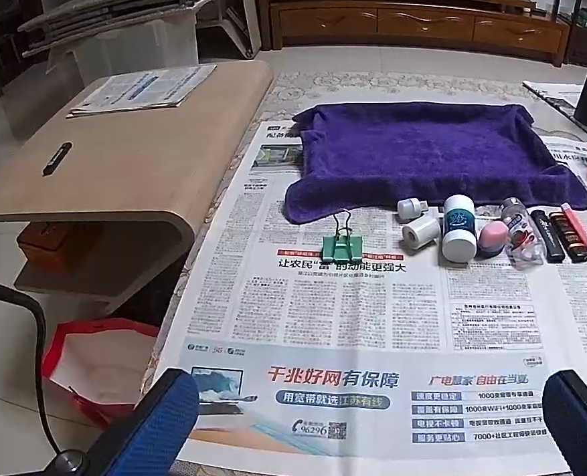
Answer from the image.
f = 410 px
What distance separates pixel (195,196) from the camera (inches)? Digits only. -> 19.1
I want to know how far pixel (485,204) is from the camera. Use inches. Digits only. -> 18.4
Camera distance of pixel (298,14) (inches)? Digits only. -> 83.1
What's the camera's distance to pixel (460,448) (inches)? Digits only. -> 10.5
